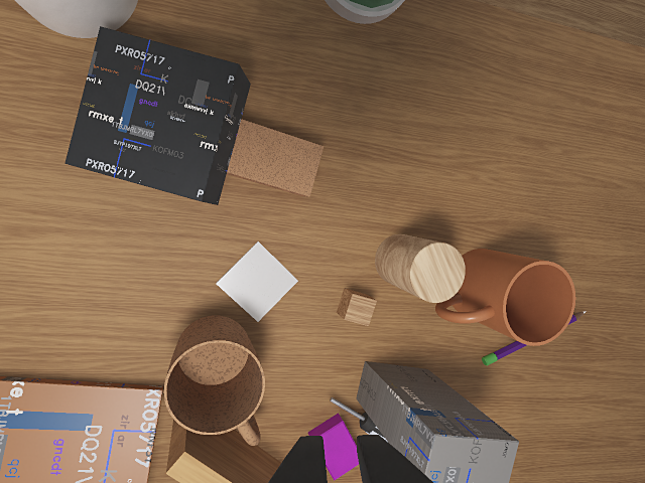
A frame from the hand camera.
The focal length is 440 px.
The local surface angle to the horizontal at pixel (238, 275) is 0°.
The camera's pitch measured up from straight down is 16°.
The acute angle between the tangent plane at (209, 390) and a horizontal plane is 87°.
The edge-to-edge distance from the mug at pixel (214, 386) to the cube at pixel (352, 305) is 85 mm.
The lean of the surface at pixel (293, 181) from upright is 90°.
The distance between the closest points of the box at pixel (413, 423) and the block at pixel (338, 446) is 22 mm.
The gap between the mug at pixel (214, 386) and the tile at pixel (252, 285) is 13 mm.
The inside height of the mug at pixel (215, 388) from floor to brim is 76 mm.
